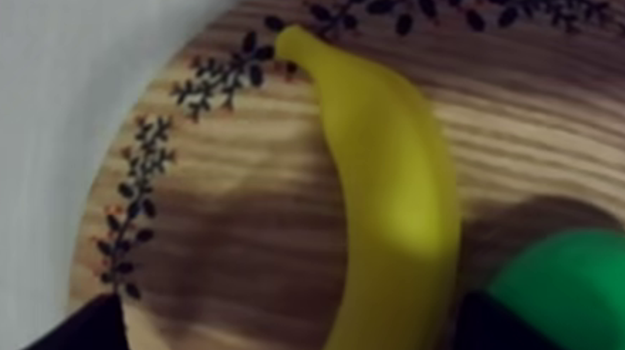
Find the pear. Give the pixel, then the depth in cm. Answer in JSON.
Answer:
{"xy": [601, 305], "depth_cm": 11.3}

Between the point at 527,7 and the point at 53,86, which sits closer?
the point at 527,7

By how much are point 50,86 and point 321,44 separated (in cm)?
12.6

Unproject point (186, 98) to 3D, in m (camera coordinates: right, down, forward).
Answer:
(-0.044, -0.027, 0.188)

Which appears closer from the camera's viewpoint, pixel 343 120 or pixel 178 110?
pixel 343 120

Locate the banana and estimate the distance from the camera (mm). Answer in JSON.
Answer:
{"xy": [388, 226], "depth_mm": 146}

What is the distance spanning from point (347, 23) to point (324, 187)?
0.05 meters

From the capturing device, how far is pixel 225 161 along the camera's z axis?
18.8 centimetres

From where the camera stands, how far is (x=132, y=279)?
199 mm

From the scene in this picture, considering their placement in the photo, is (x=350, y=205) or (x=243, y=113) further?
(x=243, y=113)

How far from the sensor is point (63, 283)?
22.1 cm

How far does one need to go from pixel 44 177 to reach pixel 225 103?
96mm

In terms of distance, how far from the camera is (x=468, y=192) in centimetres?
17.1

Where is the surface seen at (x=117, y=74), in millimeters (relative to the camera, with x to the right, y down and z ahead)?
(-77, -40, 207)

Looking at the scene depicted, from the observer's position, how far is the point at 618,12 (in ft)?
0.48

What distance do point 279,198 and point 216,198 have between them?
0.074 ft

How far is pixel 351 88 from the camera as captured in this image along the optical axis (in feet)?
0.51

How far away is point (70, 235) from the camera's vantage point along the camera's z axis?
0.22 metres

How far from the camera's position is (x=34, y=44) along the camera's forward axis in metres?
0.22
